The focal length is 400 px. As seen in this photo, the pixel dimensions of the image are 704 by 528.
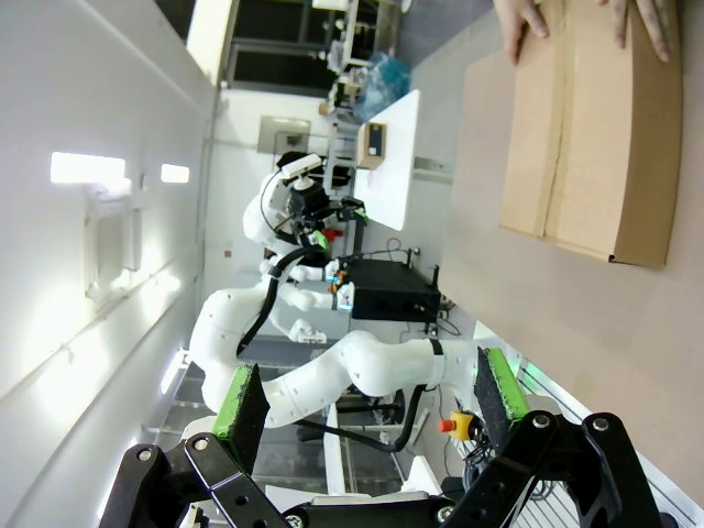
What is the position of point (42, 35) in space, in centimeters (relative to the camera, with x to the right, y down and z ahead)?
(-146.4, -109.6, 122.9)

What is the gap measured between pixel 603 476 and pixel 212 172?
17.654 feet

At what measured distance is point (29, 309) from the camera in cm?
150.5

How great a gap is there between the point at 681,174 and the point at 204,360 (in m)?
0.942

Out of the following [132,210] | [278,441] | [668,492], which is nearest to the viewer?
[668,492]

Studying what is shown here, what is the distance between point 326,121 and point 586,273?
15.989 ft

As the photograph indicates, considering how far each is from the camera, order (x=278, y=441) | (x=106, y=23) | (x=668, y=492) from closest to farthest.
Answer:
(x=668, y=492)
(x=106, y=23)
(x=278, y=441)

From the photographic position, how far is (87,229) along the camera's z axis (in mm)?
2067

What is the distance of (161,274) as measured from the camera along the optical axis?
3.570m

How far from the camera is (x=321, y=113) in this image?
4902mm

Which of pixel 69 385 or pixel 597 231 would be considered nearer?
pixel 597 231

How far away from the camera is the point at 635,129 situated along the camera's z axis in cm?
32.0

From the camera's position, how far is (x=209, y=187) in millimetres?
4987

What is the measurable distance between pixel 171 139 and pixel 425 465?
360.9 cm

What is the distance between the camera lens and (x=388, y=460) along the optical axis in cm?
338.3

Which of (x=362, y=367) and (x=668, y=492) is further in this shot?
(x=362, y=367)

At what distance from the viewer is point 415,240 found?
3.490 meters

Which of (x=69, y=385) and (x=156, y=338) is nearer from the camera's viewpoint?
(x=69, y=385)

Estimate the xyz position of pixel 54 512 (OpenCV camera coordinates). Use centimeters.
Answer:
(-171.6, 139.0, 151.7)

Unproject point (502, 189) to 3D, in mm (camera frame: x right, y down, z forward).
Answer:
(299, -161, 769)

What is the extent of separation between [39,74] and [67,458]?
212.3cm

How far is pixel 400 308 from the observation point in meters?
2.678

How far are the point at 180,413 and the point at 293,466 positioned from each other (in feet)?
4.373
